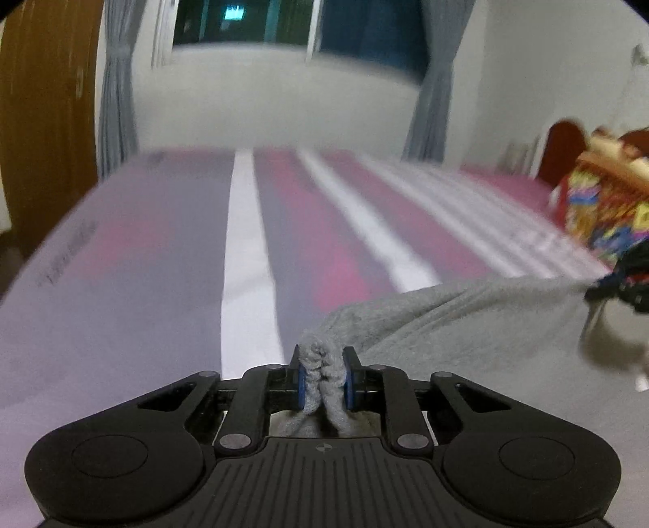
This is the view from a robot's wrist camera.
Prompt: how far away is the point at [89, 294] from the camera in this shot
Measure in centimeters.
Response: 28.3 centimeters

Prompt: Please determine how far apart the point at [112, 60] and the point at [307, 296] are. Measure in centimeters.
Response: 173.4 centimeters

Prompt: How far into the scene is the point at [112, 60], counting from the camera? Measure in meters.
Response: 0.987 meters

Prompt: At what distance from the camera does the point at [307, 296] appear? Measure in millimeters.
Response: 343 millimeters

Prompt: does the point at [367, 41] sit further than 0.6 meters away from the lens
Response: yes

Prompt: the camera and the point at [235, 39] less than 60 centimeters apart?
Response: no

